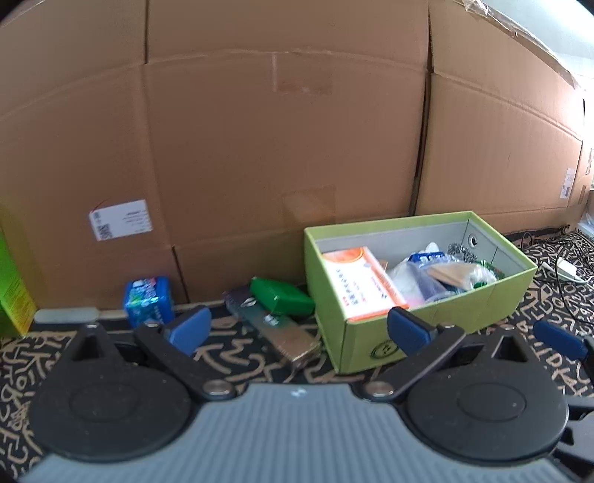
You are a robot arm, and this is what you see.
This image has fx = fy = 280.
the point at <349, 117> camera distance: 11.6 inches
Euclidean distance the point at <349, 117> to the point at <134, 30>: 10.3 inches
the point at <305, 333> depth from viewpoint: 11.3 inches
